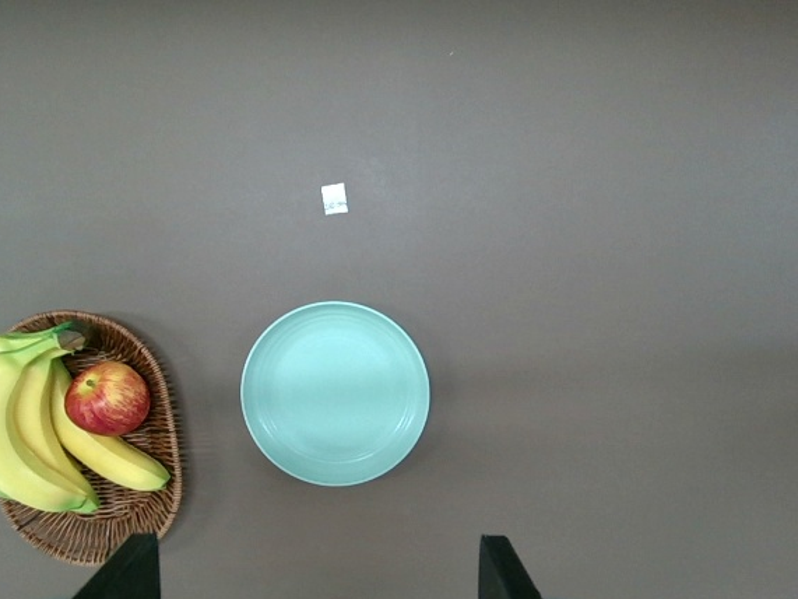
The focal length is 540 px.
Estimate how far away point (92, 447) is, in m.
0.550
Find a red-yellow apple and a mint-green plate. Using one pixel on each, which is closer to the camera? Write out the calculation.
Red-yellow apple: at (106, 399), depth: about 52.1 cm
Mint-green plate: at (333, 377), depth: about 58.6 cm
Compare the depths: 52.1 < 58.6
Answer: red-yellow apple
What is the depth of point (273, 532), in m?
0.615
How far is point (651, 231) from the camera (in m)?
0.562
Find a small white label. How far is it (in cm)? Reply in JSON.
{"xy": [333, 192], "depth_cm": 56.3}
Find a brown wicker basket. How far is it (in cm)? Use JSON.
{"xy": [73, 538], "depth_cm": 60.1}
